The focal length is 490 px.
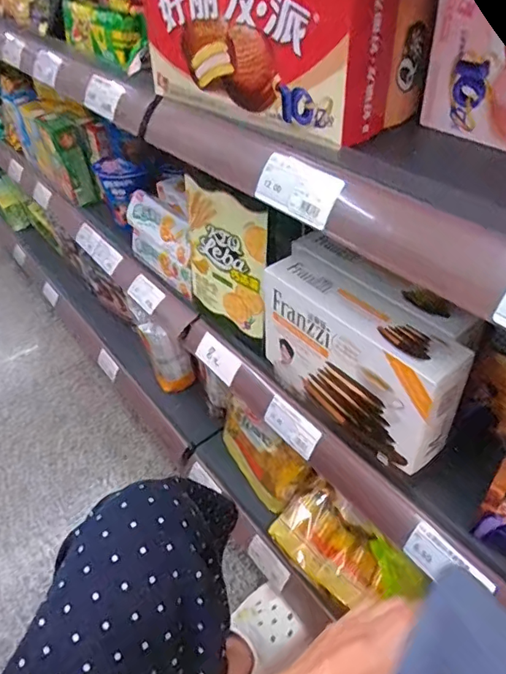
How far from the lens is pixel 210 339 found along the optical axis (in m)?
0.67

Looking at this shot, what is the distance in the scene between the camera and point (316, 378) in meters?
0.52

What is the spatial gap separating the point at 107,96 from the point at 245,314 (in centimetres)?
29.4

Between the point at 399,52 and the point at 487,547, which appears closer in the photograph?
the point at 399,52

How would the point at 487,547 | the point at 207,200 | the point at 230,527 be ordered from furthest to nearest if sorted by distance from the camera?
the point at 230,527 > the point at 207,200 > the point at 487,547

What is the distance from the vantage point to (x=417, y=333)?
42.6 centimetres

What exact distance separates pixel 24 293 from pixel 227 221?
3.659 ft

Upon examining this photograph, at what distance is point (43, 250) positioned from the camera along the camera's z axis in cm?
144.8

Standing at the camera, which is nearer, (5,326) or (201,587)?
(201,587)

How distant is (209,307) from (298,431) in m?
0.21

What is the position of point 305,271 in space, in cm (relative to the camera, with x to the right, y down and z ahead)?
(5.4, -6.8, 49.9)

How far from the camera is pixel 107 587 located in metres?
0.35

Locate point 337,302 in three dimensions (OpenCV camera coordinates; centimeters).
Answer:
(8.0, -3.3, 46.1)

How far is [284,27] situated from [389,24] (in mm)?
75

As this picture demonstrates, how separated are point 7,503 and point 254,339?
0.64 meters

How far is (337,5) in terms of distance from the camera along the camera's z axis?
30.5cm

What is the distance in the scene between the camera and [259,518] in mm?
800

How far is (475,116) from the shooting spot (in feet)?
1.21

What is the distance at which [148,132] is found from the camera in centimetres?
49.4

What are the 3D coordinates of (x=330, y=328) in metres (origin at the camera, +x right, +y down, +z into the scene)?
(0.073, -0.009, 0.461)

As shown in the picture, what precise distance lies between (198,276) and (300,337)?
0.650ft

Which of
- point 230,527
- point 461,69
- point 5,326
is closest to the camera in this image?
point 461,69

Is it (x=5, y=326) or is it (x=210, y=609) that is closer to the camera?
(x=210, y=609)
